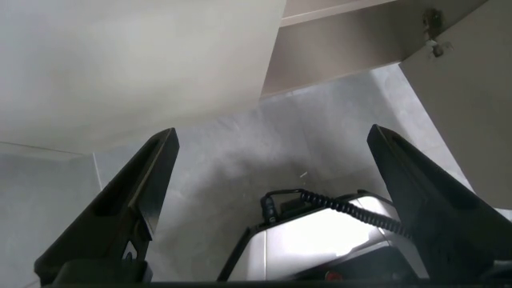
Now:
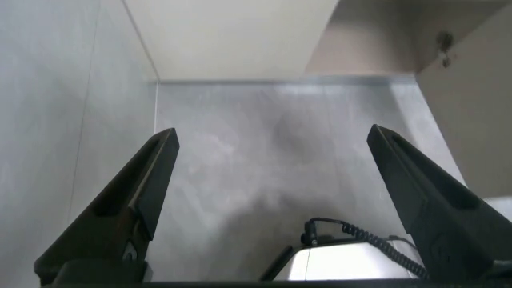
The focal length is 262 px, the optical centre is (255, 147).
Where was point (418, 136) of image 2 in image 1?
[410, 128]
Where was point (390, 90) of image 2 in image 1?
[370, 75]
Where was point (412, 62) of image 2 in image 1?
[392, 45]
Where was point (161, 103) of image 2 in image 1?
[97, 167]
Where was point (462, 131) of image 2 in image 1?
[465, 137]
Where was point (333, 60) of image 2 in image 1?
[289, 71]
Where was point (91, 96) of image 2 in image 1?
out of view
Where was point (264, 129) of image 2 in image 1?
[226, 168]
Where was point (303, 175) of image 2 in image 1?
hidden
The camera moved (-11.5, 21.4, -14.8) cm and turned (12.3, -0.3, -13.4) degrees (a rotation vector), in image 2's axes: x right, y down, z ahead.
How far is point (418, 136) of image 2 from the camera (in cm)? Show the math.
Match in image 1: (410, 128)
Lens distortion: small
With the camera's turn undone = (410, 128) rotated by (-12.3, 0.3, 13.4) degrees = (409, 222)
Parallax in y = 222 − 136 = 86 px
Pixels from centre = 222 − 147 = 75 px
Depth = (focal length × move down − pixels from centre × move ahead) / parallax = (262 × 21.4 − 75 × (-14.8)) / 86 = (5606.8 − (-1110)) / 86 = 6716.8 / 86 = 78.1 cm
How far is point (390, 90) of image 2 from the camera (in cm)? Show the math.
Match in image 1: (370, 75)
Lens distortion: small
With the camera's turn undone = (370, 75) rotated by (-12.3, 0.3, 13.4) degrees = (376, 160)
Parallax in y = 160 − 90 = 70 px
Pixels from centre = 160 − 147 = 13 px
Depth = (focal length × move down − pixels from centre × move ahead) / parallax = (262 × 21.4 − 13 × (-14.8)) / 70 = (5606.8 − (-192.4)) / 70 = 5799.2 / 70 = 82.8 cm
